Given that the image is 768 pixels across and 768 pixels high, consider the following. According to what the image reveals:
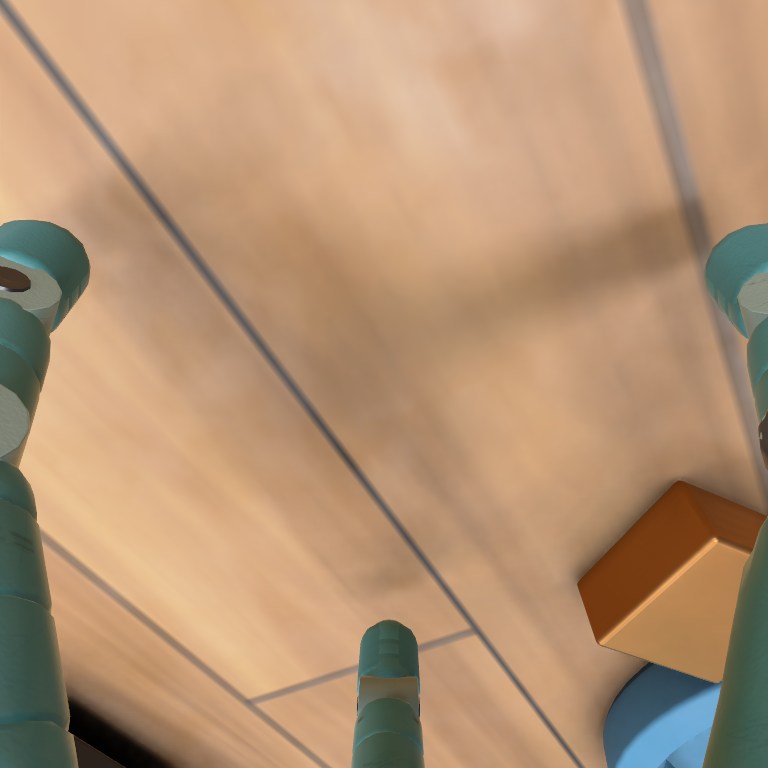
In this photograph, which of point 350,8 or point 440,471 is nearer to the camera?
point 350,8

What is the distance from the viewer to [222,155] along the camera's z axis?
0.413 feet

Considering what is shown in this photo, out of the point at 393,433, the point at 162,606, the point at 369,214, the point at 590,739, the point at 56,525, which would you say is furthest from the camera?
the point at 590,739

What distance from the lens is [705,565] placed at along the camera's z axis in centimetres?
15.7

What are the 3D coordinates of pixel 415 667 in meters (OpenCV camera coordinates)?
(0.009, 0.083, 0.163)

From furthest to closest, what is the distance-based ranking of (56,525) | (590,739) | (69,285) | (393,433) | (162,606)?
1. (590,739)
2. (162,606)
3. (56,525)
4. (393,433)
5. (69,285)

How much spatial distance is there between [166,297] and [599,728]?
0.256 m

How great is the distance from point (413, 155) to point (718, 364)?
10.0cm

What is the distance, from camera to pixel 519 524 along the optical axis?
18.4 centimetres

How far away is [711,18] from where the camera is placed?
111 mm

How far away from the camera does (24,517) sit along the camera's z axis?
0.064m

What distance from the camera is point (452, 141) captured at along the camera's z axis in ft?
0.405

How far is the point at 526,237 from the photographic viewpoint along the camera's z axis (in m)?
0.134

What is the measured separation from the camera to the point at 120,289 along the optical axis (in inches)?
5.64

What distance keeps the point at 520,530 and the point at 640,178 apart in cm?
11.3

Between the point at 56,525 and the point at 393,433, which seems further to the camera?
the point at 56,525

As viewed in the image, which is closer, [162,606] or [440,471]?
[440,471]

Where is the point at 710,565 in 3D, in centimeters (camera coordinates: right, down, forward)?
(9.2, 5.1, 15.7)

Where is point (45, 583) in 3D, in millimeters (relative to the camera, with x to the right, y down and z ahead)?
(-38, 22, 62)

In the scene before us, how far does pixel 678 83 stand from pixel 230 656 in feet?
0.787

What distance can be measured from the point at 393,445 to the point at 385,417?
0.035 feet

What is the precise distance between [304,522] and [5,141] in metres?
0.131

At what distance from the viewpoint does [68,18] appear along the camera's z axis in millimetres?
113
